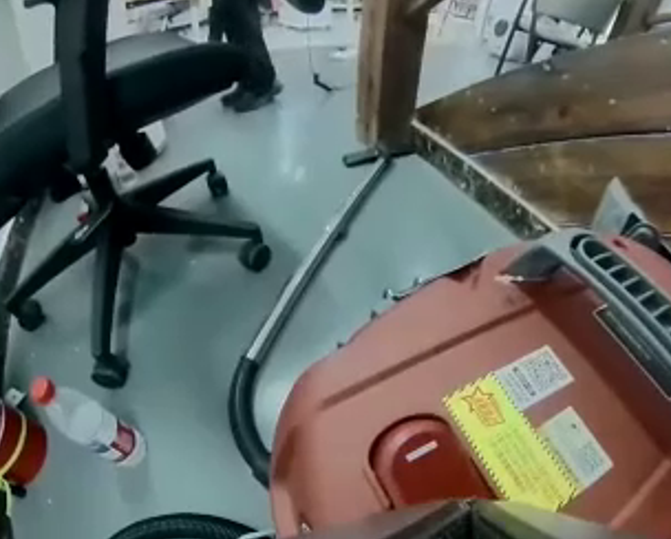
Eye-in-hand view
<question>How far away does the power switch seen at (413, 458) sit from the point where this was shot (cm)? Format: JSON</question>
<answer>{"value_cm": 10.9}</answer>
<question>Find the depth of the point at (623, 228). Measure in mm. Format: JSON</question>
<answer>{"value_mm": 252}</answer>
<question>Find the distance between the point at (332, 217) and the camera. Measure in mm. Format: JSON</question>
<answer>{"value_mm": 954}</answer>
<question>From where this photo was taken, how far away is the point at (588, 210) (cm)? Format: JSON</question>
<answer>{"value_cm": 62.2}</answer>
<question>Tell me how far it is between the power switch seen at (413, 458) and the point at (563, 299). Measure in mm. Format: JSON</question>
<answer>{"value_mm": 101}</answer>
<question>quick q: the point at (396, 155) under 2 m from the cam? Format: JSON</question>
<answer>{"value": true}</answer>
